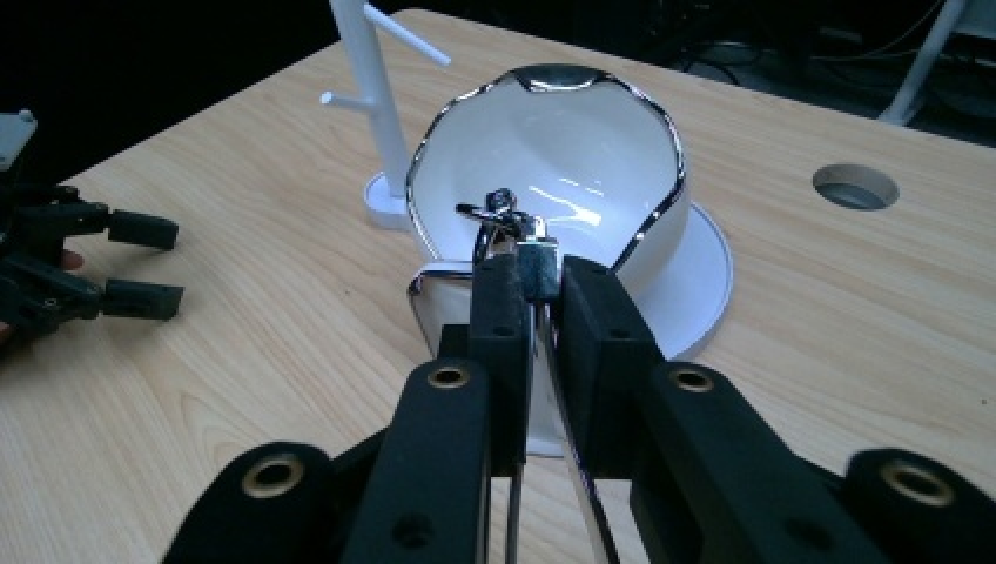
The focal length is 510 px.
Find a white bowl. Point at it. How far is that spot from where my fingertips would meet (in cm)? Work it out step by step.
Where the fingertips would meet: at (537, 311), depth ≈ 11.2 cm
White bowl: at (557, 135), depth ≈ 29.0 cm
Forward = object depth - fingertip depth = 29.0 - 11.2 = 17.8 cm
Right of the fingertips ≈ 2.6 cm
Down from the fingertips ≈ -9.0 cm
Straight-line distance = √(forward² + right² + down²) = √(17.8² + 2.6² + (-9.0)²) = 20.1 cm
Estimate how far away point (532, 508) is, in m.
0.224
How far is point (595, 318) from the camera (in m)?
0.082
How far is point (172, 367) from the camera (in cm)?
30.5
